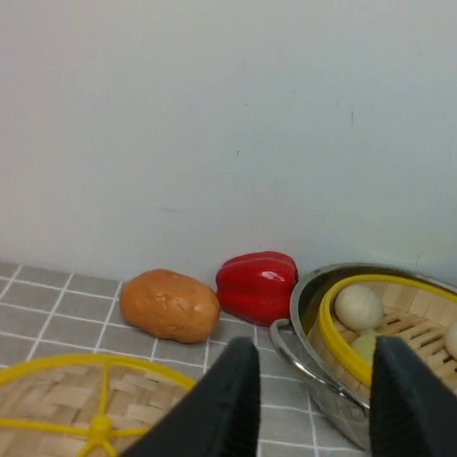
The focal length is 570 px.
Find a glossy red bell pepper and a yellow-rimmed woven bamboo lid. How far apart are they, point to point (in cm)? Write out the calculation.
Glossy red bell pepper: at (257, 277), depth ≈ 56.2 cm
Yellow-rimmed woven bamboo lid: at (65, 405), depth ≈ 38.8 cm
Gap in the image plane ≈ 13.6 cm
Depth gap = 56.2 - 38.8 = 17.4 cm
Distance = sqrt(gap in the image plane^2 + depth gap^2) = sqrt(13.6^2 + 17.4^2) = 22.1 cm
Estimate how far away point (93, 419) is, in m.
0.37
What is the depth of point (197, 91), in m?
0.52
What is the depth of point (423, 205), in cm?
61.5
